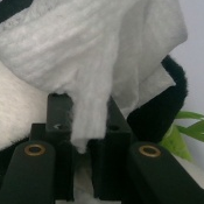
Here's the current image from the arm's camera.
**Could you estimate how far the white wipe at pixel column 85, row 26 is from the camera?**
approximately 8.1 cm

**What's the depth to pixel column 70, row 20?**
approximately 8.0 cm

**the depth at pixel column 28, row 52?**
approximately 8.2 cm

**Please give distance of pixel column 84, row 28 from pixel column 33, row 153.**
approximately 4.2 cm

